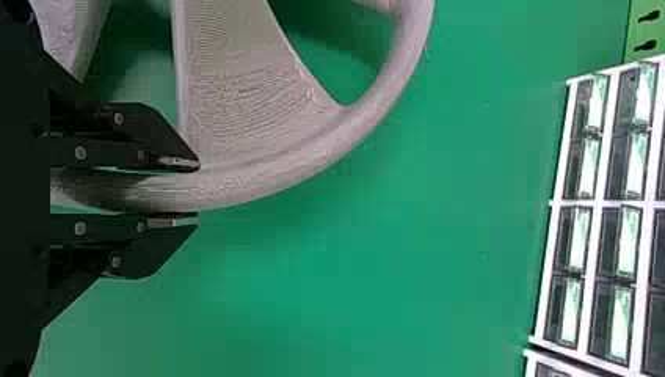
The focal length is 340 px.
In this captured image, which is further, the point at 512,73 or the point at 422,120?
the point at 512,73

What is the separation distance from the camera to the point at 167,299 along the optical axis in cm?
22.2

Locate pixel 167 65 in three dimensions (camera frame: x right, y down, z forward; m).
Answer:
(-0.111, -0.084, 0.224)

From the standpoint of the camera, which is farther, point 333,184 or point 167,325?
point 333,184

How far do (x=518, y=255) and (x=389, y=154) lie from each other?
0.664 feet

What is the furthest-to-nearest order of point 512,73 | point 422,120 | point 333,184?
point 512,73 → point 422,120 → point 333,184

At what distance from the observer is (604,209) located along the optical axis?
35.7 cm

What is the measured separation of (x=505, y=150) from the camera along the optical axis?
37.9 cm

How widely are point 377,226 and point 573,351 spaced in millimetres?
251

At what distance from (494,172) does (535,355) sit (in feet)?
0.678

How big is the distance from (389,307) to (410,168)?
0.128m

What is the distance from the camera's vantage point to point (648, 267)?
315 mm

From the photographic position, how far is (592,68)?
18.40 inches

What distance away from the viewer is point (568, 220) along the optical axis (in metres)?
0.383

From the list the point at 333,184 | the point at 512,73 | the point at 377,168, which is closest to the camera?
the point at 333,184

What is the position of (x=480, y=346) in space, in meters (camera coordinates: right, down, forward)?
(0.153, 0.161, 0.350)

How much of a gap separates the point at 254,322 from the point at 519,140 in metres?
0.345

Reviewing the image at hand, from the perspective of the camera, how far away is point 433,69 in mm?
336

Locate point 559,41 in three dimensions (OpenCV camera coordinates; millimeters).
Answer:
(292, -195, 434)

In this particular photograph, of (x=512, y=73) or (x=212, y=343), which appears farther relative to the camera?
(x=512, y=73)

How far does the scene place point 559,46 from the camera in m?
0.434

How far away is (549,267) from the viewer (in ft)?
1.267

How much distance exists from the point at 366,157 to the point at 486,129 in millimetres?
159
